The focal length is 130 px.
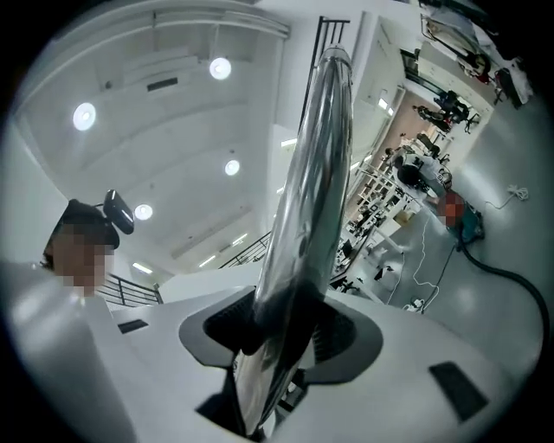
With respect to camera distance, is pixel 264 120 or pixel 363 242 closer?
pixel 363 242

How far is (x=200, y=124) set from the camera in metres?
3.204

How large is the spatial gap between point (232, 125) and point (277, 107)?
5.694 feet

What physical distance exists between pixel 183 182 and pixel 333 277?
552.7 cm

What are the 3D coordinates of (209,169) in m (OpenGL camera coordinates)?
(-2.817, 2.154, -4.468)

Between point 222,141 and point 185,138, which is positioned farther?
point 222,141

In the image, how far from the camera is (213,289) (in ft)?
10.914

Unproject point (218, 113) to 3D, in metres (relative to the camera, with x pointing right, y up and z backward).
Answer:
(-2.100, 3.687, -3.327)

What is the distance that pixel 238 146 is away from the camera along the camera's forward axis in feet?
15.178

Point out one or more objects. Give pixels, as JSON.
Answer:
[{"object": "chrome tube", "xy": [316, 172]}]

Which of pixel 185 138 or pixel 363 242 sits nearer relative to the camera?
pixel 363 242

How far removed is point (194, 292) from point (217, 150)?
486.6cm

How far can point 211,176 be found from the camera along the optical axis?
472.9 cm

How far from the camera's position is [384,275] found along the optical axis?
1.502m

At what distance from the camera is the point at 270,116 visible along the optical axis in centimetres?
364.7

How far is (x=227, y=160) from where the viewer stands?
15.475 feet

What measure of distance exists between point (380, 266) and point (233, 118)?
6.179m

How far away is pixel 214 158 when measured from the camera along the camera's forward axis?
14.268ft
